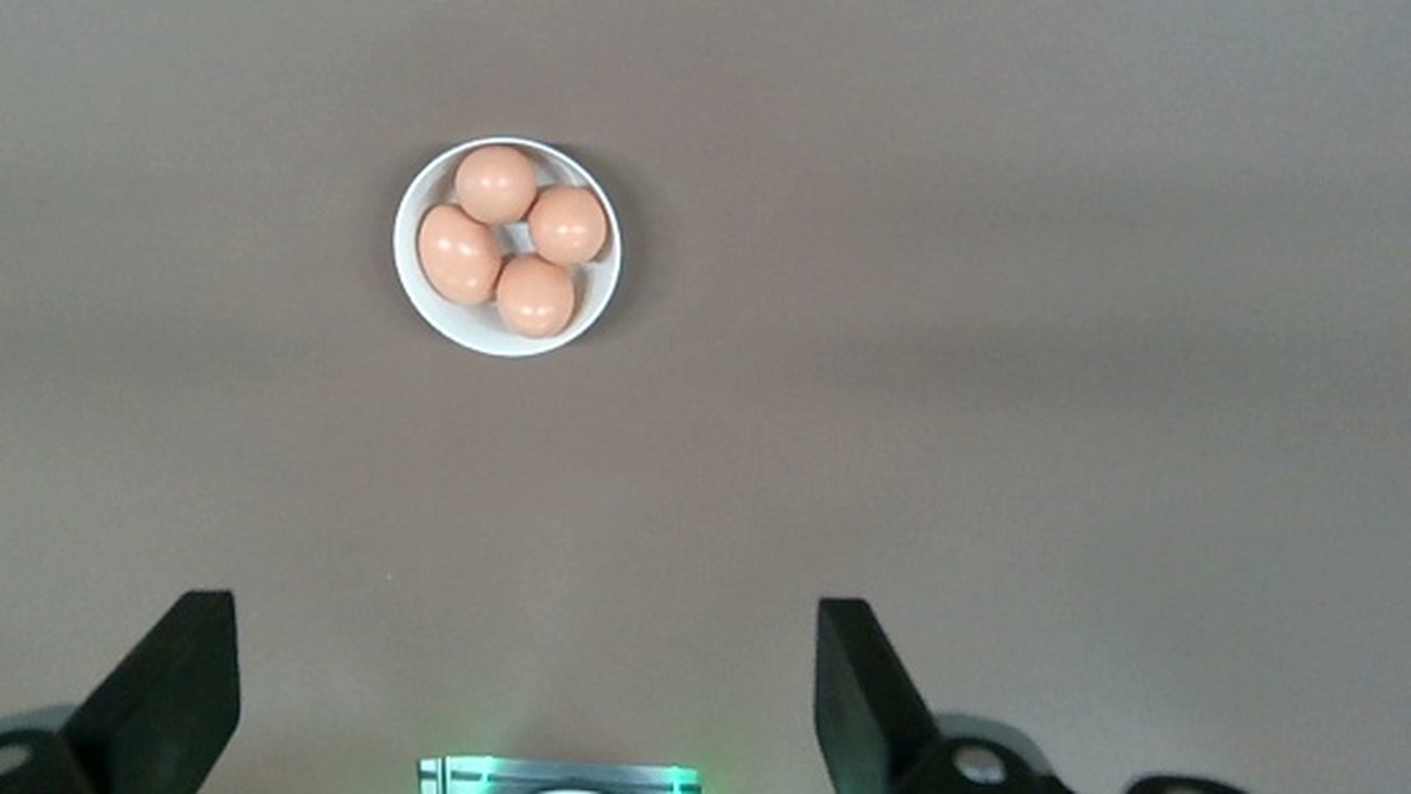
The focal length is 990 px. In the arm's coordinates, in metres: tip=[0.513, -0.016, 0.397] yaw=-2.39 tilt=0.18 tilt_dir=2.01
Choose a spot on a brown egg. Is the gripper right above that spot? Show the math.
Brown egg: at (534, 287)
Spot straight below the gripper: (613, 164)
Gap right in the image: about -0.041 m
Gap up in the image: about -0.057 m
Image right, in the arm's axes = (cos(yaw), sin(yaw)) = (cos(-2.39), sin(-2.39)) = (-0.731, -0.683)
Image up, in the arm's axes = (-sin(yaw), cos(yaw)) = (0.683, -0.731)
Move = gap right * image right + gap up * image up = -0.041 * (-0.731, -0.683) + (-0.057) * (0.683, -0.731) = (-0.009, 0.070) m
Target = tip + move = (0.513, -0.016) + (-0.009, 0.070) = (0.504, 0.054) m
Length of the move = sqrt((-0.009)^2 + 0.070^2) = 0.071 m
Lined up (within 0.02 m)? 0.071 >= 0.02, so no
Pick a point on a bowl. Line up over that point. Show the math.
Bowl: at (478, 330)
Spot straight below the gripper: (613, 164)
Gap right in the image: about -0.074 m
Gap up in the image: about -0.086 m
Image right, in the arm's axes = (cos(yaw), sin(yaw)) = (cos(-2.39), sin(-2.39)) = (-0.731, -0.683)
Image up, in the arm's axes = (-sin(yaw), cos(yaw)) = (0.683, -0.731)
Move = gap right * image right + gap up * image up = -0.074 * (-0.731, -0.683) + (-0.086) * (0.683, -0.731) = (-0.005, 0.113) m
Target = tip + move = (0.513, -0.016) + (-0.005, 0.113) = (0.508, 0.097) m
Length of the move = sqrt((-0.005)^2 + 0.113^2) = 0.113 m
Lined up before the move (within 0.02 m)? 0.113 >= 0.02, so no
